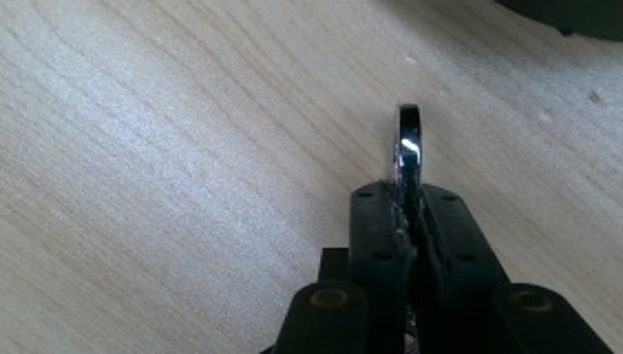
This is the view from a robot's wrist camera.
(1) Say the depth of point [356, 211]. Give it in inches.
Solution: 3 inches
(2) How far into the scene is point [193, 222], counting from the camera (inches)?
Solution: 4 inches
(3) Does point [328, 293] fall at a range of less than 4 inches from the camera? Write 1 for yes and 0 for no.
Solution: 1
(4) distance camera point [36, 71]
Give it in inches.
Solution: 4 inches
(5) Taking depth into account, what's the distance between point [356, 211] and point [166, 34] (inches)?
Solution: 2 inches
